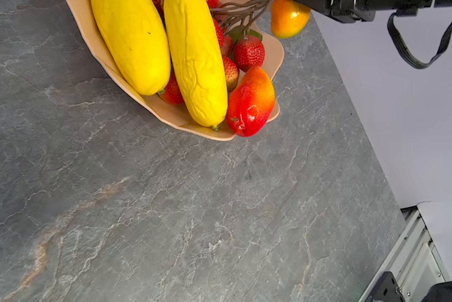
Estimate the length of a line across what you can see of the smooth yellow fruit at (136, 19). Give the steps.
Actual size: about 5.3 cm
Opposite edges: (102, 36), (156, 10)
Apparent size = sqrt((156 - 102)^2 + (36 - 10)^2) = 60 px
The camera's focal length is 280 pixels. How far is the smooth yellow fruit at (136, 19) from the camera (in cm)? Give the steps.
Depth = focal length * actual size / apparent size = 280 * 5.3 / 60 = 24.7 cm
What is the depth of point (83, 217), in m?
0.252
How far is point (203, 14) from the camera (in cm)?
24.3
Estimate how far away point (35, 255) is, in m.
0.226
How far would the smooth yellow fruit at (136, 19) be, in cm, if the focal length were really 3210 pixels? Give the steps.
Depth = focal length * actual size / apparent size = 3210 * 5.3 / 60 = 283.6 cm
